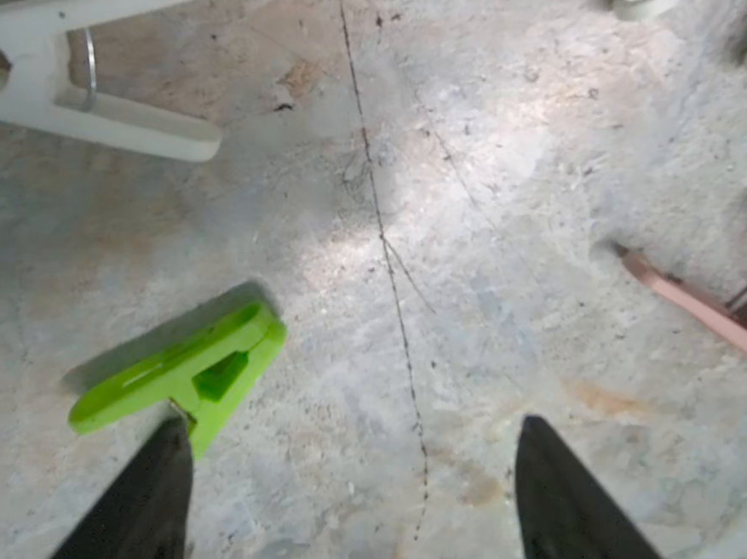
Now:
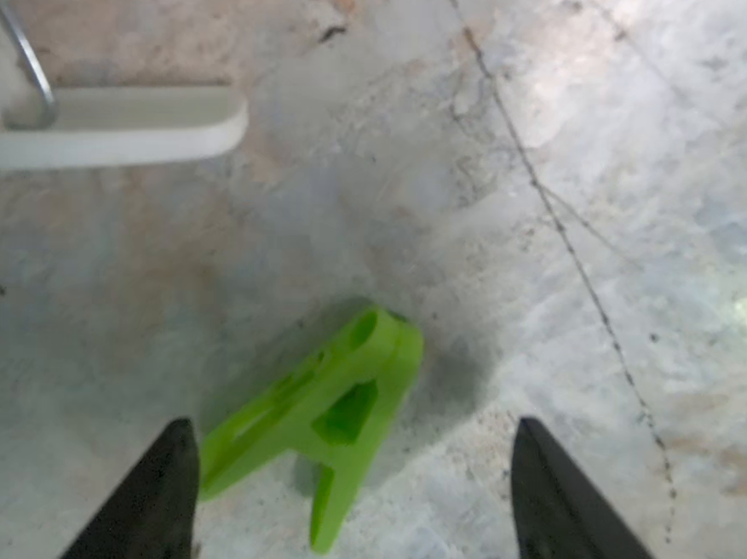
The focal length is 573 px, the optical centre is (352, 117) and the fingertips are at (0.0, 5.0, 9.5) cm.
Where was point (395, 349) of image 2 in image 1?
[266, 334]
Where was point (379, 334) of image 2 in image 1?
[258, 320]
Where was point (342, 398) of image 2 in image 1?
[221, 361]
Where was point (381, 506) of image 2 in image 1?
[212, 477]
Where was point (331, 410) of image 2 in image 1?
[210, 370]
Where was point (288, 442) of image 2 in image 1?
[166, 393]
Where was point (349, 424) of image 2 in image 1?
[217, 387]
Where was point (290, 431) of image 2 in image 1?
[170, 384]
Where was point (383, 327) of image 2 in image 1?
[262, 316]
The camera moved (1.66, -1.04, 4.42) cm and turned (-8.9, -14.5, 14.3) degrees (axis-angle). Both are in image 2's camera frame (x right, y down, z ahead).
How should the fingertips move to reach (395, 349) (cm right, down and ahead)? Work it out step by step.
Match in image 1: (266, 334)
Lens distortion: small
With the camera's turn undone = (266, 334) rotated by (8.9, 14.5, -14.3) degrees = (455, 234)
Shift in y = 234 - 349 = -115 px
Pixels from centre = 234 - 117 = 117 px
Depth = (focal length * move down - pixels from centre * move ahead) / shift = (573 * (-1.04) - 117 * 4.42) / (-115) = (-595.92 - 517.14) / (-115) = -1113.06 / (-115) = 9.7 cm
Right of the camera: about 0.7 cm
Down from the camera: about 3.7 cm
From the fingertips = (right, down, depth) - fingertips = (0.7, 3.7, 9.7) - (0.0, 5.0, 9.5) = (0.7, -1.3, 0.2) cm
Is that point where the fingertips would close? maybe
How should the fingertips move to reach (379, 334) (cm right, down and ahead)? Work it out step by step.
Match in image 1: (258, 320)
Lens distortion: small
With the camera's turn undone = (258, 320) rotated by (8.9, 14.5, -14.3) degrees = (444, 223)
Shift in y = 223 - 334 = -111 px
Pixels from centre = 223 - 117 = 106 px
Depth = (focal length * move down - pixels from centre * move ahead) / shift = (573 * (-1.04) - 106 * 4.42) / (-111) = (-595.92 - 468.52) / (-111) = -1064.44 / (-111) = 9.6 cm
Right of the camera: about 0.4 cm
Down from the camera: about 3.4 cm
From the fingertips = (right, down, depth) - fingertips = (0.4, 3.4, 9.6) - (0.0, 5.0, 9.5) = (0.4, -1.6, 0.1) cm
Is that point where the fingertips would close? maybe
